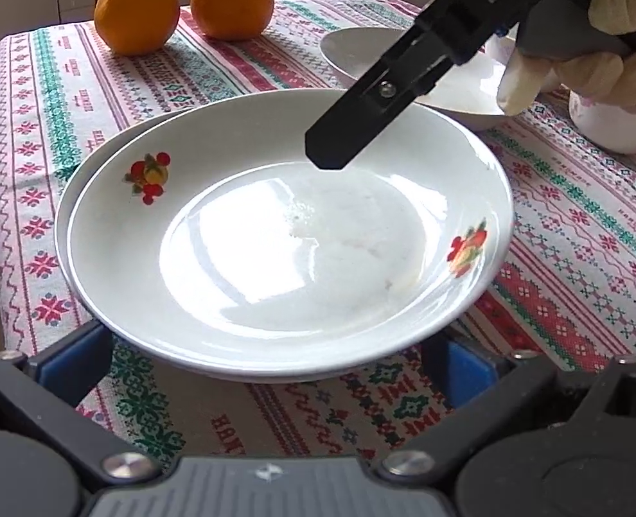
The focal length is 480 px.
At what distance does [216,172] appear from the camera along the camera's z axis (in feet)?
0.705

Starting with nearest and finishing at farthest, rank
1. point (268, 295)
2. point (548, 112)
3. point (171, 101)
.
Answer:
point (268, 295) → point (171, 101) → point (548, 112)

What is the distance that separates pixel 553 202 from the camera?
0.301 meters

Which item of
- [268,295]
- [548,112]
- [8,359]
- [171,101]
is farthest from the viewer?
[548,112]

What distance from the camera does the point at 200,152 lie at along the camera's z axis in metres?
0.213

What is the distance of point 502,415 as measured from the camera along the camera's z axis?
0.078m

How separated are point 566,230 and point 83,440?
0.967 feet

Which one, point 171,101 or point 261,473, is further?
point 171,101

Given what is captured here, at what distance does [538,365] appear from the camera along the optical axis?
0.310 ft

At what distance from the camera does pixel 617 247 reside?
276mm

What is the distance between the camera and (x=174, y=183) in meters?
0.207

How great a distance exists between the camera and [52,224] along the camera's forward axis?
0.721 ft

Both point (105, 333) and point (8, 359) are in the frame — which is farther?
point (105, 333)

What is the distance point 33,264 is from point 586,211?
0.342 m

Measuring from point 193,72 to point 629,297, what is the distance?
36.3cm

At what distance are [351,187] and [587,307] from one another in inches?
5.81

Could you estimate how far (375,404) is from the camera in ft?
0.593

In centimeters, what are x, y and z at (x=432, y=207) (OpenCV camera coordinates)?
(4.8, -2.1, 19.8)

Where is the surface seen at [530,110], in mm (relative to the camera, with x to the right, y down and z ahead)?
(206, -135, 408)

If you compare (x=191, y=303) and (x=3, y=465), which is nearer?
(x=3, y=465)

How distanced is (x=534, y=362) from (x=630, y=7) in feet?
0.512

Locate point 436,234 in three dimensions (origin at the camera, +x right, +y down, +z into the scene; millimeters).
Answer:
(48, -9, 191)

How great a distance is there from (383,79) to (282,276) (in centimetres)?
8.4
